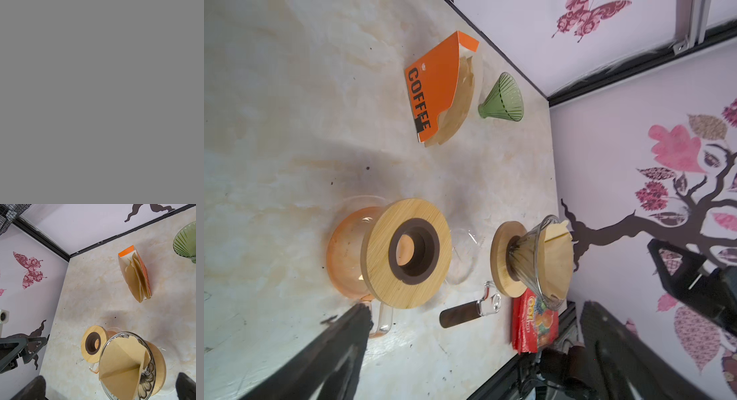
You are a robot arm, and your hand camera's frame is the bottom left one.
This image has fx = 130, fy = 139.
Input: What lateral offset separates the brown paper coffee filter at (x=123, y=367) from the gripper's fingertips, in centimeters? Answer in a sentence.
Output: Relative to the jaws, the side-to-side position of the brown paper coffee filter at (x=123, y=367) is 3 cm to the right.
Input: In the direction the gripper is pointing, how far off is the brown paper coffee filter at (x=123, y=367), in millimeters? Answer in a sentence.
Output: The gripper's remaining advance to be level with the brown paper coffee filter at (x=123, y=367) is 124 mm.
